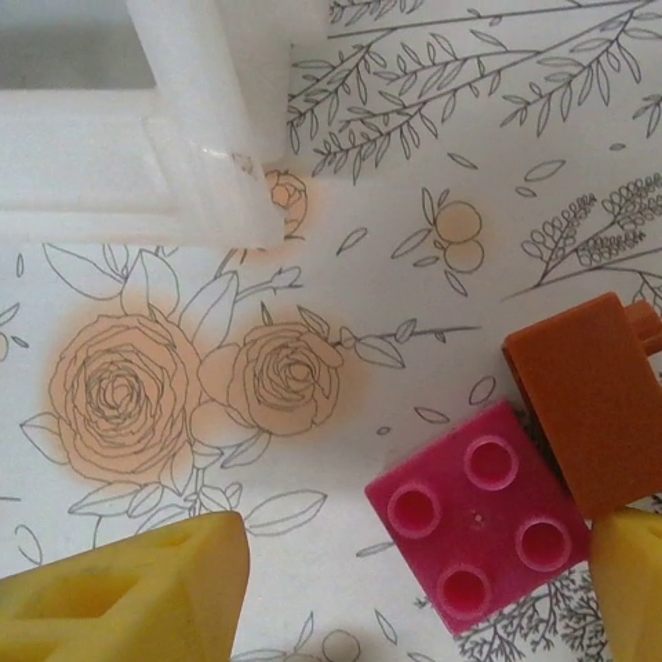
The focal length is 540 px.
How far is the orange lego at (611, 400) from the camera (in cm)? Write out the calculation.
True span ≈ 3.1 cm
Endpoints: (569, 311), (655, 491)
Span in the image = √((655 − 569)² + (491 − 311)²) = 199 px
Distance = focal length × true span / span in the image = 540 × 3.1 / 199 = 8.4 cm
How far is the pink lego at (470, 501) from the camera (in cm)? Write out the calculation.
True span ≈ 3.0 cm
Endpoints: (435, 443), (527, 594)
Span in the image = √((527 − 435)² + (594 − 443)²) = 177 px
Distance = focal length × true span / span in the image = 540 × 3.0 / 177 = 9.2 cm
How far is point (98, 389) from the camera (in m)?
0.130
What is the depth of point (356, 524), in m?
0.120
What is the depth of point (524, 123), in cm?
12.0
